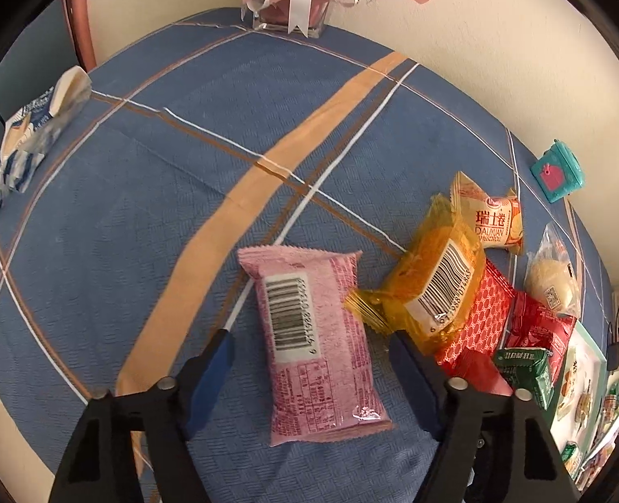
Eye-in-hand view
Question: What's the depth to point 307,363?
Answer: About 97 millimetres

Question: Give the depth of point 277,317 relative to the camera.
Answer: About 107 millimetres

Question: Calculate the distance from point 279,255 to point 425,274.
Answer: About 73 millimetres

